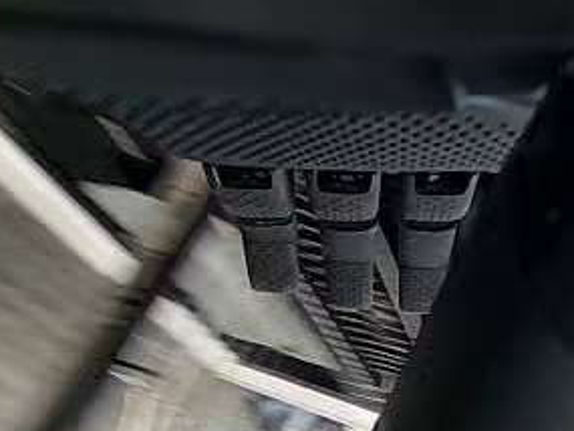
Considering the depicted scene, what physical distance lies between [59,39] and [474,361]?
4.5 cm

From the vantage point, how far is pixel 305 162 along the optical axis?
9.4cm

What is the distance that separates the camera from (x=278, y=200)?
0.136 metres

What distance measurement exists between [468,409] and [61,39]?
47 millimetres

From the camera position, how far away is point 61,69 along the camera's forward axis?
6.4cm

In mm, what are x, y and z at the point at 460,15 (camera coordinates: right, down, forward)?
(13, -15, 49)

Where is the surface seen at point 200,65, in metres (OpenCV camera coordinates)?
(-0.007, -0.013, 0.061)

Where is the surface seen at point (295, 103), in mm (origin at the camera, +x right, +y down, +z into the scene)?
(1, -11, 65)

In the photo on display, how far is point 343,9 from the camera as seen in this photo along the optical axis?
50mm

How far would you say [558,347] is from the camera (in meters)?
0.044

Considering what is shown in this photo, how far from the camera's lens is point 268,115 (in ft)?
0.268

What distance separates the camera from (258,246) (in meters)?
0.157

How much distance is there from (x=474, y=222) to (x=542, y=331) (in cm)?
1.4

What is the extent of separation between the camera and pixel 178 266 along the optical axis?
15.33 inches

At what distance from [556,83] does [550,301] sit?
20mm

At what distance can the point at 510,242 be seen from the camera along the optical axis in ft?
0.161
